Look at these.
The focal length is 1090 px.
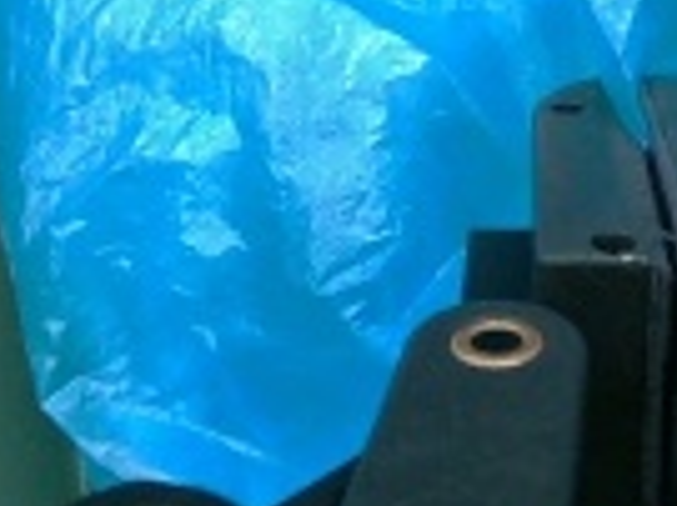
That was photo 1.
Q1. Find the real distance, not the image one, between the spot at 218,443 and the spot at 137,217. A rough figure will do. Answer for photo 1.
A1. 28 millimeters

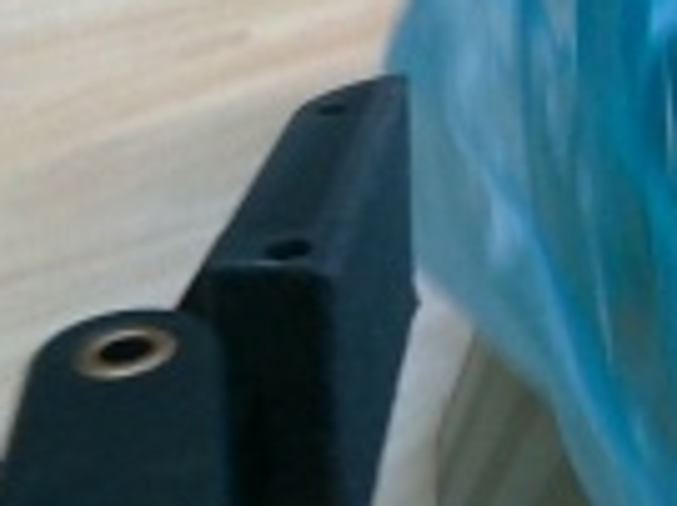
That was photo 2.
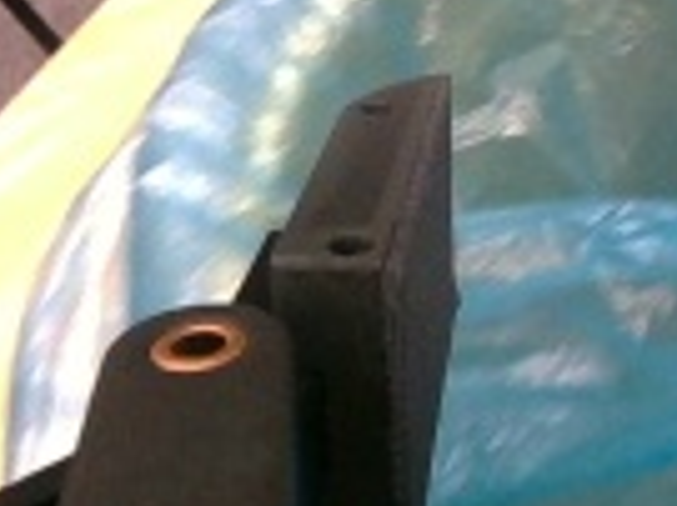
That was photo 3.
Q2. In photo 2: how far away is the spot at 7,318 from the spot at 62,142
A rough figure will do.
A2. 65 millimeters

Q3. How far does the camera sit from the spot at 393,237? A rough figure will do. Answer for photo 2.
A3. 97 millimeters

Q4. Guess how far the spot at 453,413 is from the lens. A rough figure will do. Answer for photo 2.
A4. 293 millimeters

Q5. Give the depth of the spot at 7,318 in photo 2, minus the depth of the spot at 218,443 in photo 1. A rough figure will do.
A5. 184 millimeters

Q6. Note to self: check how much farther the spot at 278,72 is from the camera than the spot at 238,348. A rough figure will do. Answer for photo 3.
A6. 87 millimeters

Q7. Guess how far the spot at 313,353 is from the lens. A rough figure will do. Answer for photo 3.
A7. 78 millimeters

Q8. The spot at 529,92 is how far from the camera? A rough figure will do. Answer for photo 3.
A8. 178 millimeters

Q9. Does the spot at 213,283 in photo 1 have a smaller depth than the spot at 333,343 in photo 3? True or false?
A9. false

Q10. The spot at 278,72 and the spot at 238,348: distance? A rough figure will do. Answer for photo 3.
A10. 93 millimeters

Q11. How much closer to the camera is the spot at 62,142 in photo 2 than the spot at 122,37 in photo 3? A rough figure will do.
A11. 110 millimeters

